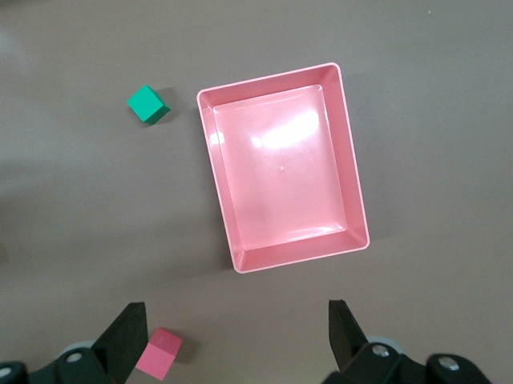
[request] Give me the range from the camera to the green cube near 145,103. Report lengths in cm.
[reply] 56.2 cm.
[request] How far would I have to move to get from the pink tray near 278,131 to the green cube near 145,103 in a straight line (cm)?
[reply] 25.3 cm.
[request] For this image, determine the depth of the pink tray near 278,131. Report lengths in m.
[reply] 0.609 m.
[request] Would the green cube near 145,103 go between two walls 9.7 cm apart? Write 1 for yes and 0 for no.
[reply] 1
